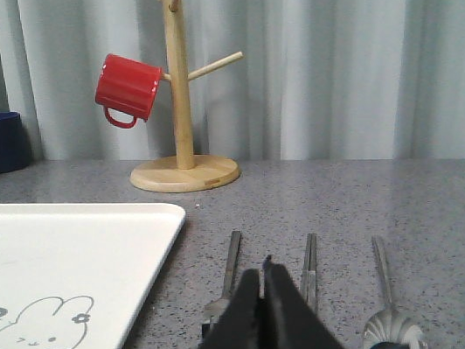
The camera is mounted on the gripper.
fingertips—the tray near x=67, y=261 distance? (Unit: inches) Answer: 12.1 inches.
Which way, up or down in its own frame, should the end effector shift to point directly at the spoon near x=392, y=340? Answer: Down.
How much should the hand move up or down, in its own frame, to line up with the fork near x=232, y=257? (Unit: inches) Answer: Down by 4.8 inches.
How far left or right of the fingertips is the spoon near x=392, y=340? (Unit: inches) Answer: Right by 3.1 inches.
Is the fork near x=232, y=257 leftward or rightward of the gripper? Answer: Left.
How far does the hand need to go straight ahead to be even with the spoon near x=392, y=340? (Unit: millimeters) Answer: 112 millimeters.
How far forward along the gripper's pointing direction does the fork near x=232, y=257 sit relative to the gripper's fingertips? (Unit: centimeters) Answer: 22.8 centimeters.
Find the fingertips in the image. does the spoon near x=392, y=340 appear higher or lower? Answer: Lower.
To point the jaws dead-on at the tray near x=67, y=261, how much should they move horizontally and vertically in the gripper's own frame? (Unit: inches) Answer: Left by 6.6 inches; down by 4.9 inches.
